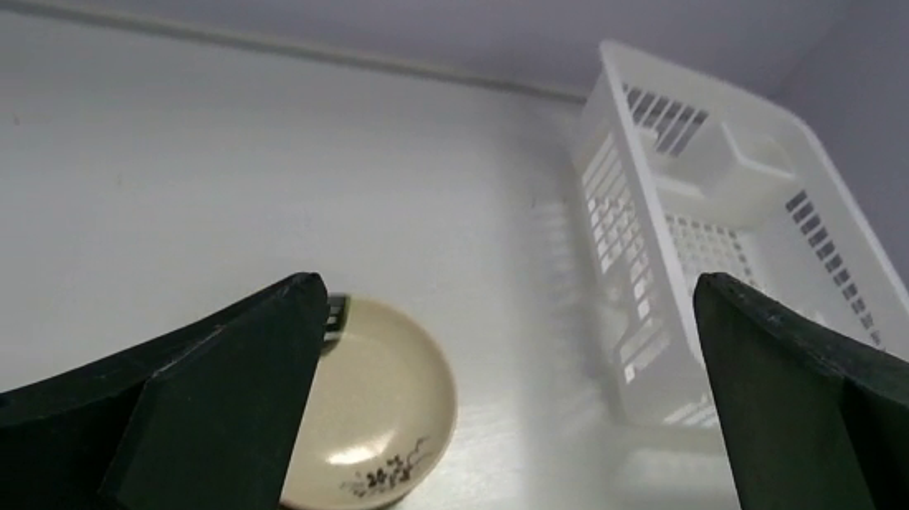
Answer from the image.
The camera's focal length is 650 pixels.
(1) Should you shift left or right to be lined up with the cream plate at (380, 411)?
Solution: left
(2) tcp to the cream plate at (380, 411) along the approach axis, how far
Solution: about 9.4 cm
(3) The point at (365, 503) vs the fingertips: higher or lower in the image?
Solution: lower
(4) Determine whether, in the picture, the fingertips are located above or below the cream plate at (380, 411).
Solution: above
